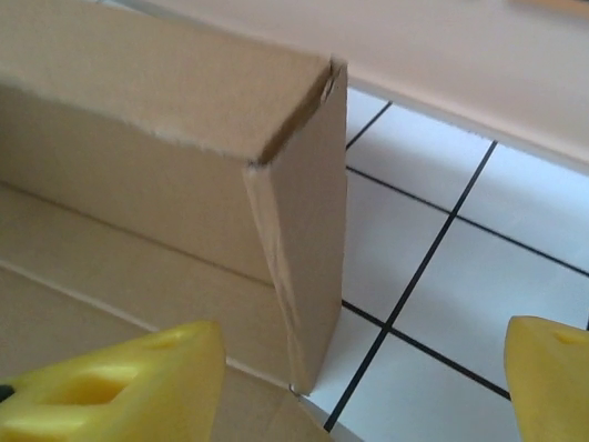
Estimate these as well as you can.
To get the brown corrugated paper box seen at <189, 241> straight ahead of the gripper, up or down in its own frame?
In the end effector's frame, the vertical direction toward the brown corrugated paper box seen at <189, 241> is down.
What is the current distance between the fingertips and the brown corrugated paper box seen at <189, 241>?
The fingertips are 19.4 cm from the brown corrugated paper box seen at <189, 241>.
